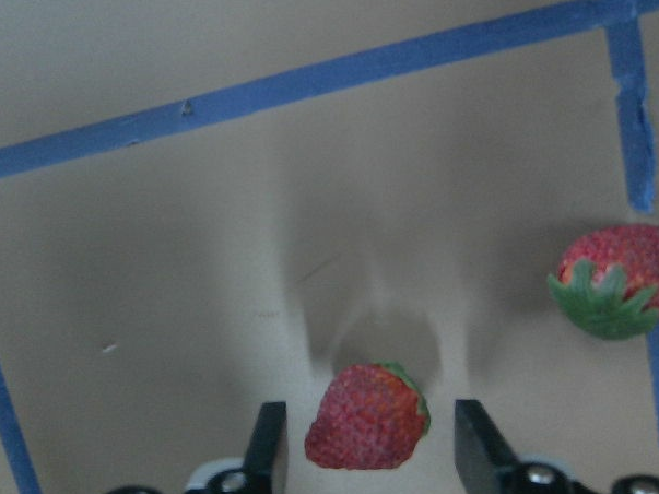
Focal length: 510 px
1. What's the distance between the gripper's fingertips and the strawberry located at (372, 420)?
The gap between the jaw tips and the strawberry located at (372, 420) is about 15 mm.
